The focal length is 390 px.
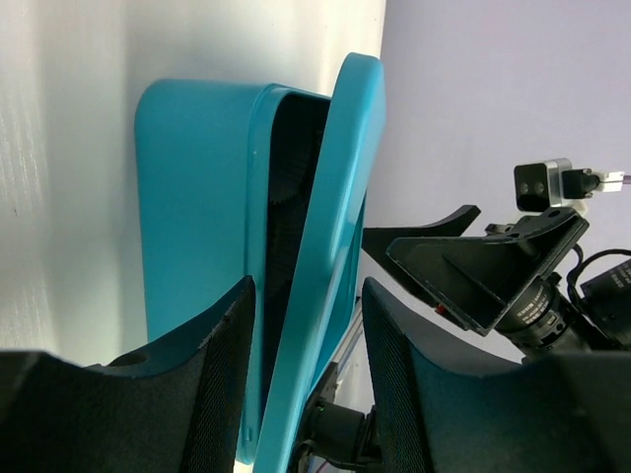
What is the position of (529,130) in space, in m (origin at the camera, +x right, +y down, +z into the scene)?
(0.334, -0.169, 0.600)

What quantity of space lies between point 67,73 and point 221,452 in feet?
0.411

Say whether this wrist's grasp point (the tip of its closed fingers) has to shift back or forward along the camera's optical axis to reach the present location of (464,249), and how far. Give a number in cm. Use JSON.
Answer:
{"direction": "forward", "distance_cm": 9.9}

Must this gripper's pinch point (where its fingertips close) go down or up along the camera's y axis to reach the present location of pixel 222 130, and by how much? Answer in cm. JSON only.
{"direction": "up", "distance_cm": 5.9}

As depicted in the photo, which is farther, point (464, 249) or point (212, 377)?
point (464, 249)

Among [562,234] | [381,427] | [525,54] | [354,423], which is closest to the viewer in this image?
[381,427]

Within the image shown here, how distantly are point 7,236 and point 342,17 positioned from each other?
363 millimetres

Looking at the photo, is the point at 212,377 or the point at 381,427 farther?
the point at 381,427

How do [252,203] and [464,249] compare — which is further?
[464,249]

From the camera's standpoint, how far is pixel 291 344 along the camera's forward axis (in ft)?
0.465

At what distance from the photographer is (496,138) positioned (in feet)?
2.026

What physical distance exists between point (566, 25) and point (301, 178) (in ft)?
1.779

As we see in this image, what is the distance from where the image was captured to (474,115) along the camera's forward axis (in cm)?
62.0

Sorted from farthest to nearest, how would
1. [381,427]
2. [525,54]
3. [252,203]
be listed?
[525,54] > [252,203] > [381,427]

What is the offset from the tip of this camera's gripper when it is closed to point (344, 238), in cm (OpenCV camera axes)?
(1.4, -1.8, 0.1)

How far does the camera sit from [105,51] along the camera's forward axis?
13.7 cm

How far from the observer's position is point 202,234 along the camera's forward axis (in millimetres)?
159

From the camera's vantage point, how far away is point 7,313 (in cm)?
11.8

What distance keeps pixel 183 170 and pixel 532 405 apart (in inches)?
5.67

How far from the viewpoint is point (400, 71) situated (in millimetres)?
640

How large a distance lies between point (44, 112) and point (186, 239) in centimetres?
6.6

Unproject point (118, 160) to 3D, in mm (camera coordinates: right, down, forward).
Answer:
(-77, -31, 150)

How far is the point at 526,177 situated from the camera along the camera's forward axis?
326 millimetres

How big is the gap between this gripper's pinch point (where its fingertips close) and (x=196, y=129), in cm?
7.5

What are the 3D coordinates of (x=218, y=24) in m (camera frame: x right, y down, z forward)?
(-0.050, -0.109, 0.196)

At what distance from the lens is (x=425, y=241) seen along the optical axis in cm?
24.8

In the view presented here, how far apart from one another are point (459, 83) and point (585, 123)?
0.194 metres
